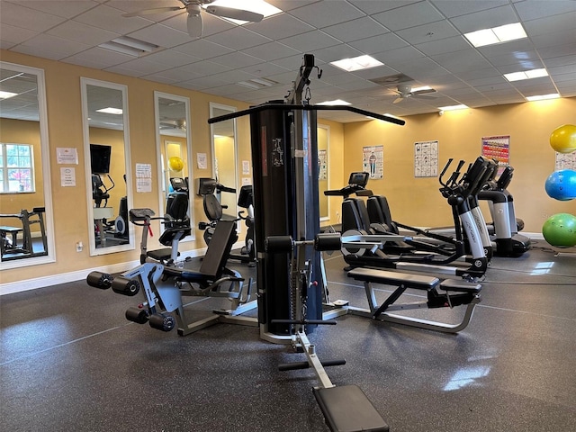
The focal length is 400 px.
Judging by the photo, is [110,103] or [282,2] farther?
[110,103]

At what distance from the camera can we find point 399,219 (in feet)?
31.5

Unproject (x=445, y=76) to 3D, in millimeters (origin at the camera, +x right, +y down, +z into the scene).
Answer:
(2377, -2105, 6008)

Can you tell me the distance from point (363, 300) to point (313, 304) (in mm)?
1150

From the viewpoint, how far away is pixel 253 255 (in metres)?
5.50

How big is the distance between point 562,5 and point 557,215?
3420 millimetres

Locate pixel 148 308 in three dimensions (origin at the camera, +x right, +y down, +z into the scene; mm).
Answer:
(-1012, 667, 2869)

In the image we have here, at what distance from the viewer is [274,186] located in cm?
283

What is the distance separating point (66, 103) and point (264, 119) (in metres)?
3.45

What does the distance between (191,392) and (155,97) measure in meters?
4.89

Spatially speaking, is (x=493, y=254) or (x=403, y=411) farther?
(x=493, y=254)

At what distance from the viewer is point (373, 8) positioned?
11.8ft

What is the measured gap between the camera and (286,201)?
284cm

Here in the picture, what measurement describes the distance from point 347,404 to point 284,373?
75 centimetres

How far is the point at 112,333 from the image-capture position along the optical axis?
318 centimetres

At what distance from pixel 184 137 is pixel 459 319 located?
4877mm

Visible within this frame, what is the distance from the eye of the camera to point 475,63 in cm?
530

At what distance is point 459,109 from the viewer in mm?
8672

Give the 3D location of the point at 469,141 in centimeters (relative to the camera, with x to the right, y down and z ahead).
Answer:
(394, -161, 863)

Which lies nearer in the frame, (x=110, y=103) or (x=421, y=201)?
(x=110, y=103)

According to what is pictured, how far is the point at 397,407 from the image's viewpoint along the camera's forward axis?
2.05 metres

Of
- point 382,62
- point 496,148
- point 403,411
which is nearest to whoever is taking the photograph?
point 403,411

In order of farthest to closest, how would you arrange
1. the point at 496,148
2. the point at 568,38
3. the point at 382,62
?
1. the point at 496,148
2. the point at 382,62
3. the point at 568,38
